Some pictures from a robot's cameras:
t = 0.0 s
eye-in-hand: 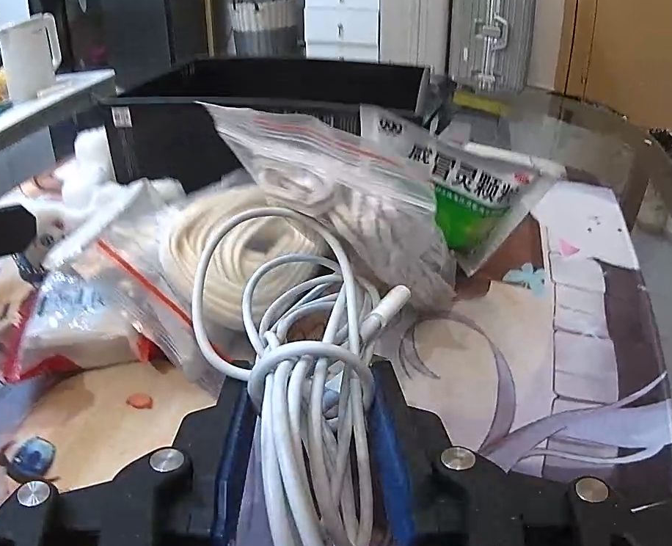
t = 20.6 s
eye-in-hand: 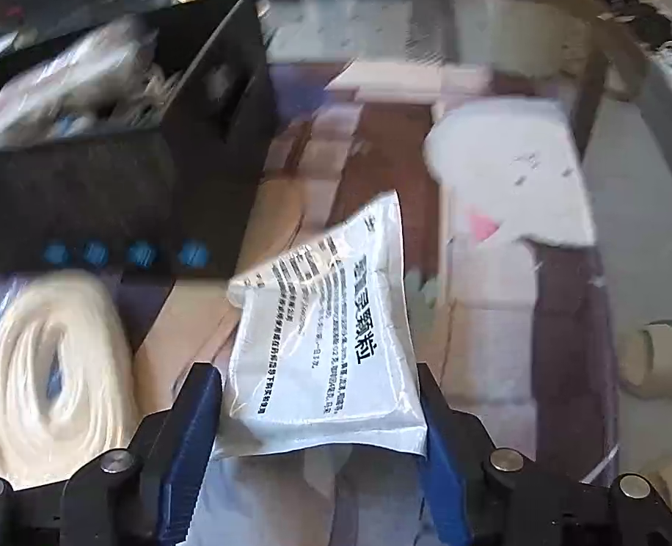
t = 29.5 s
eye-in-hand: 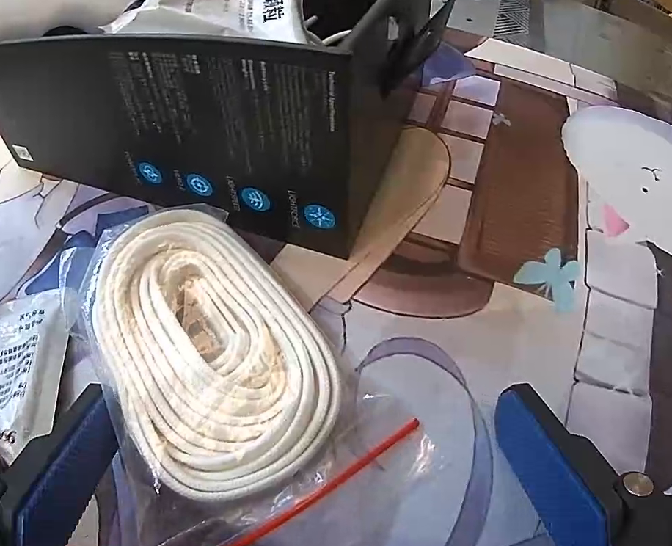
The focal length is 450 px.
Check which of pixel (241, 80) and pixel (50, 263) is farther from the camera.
pixel (50, 263)

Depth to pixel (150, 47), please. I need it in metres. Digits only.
0.101

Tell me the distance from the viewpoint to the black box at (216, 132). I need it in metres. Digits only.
0.121

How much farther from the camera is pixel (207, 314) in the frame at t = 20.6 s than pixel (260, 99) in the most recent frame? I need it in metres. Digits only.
0.052

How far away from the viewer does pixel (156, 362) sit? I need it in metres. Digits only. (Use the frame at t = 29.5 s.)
0.106

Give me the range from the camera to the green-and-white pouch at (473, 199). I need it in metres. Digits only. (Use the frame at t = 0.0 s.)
0.182

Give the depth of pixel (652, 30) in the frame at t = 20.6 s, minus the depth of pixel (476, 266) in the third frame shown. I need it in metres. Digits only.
0.985

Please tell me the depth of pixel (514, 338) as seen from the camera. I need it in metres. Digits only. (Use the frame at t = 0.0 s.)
0.183

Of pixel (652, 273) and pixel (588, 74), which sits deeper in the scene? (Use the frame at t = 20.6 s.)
pixel (588, 74)

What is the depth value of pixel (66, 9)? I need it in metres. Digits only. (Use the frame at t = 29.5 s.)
0.137

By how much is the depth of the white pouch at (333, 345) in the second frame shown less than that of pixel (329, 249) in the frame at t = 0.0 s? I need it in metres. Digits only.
0.023

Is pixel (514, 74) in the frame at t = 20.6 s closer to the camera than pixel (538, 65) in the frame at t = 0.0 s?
yes

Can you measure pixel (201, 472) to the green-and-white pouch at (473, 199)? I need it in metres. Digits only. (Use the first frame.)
0.151

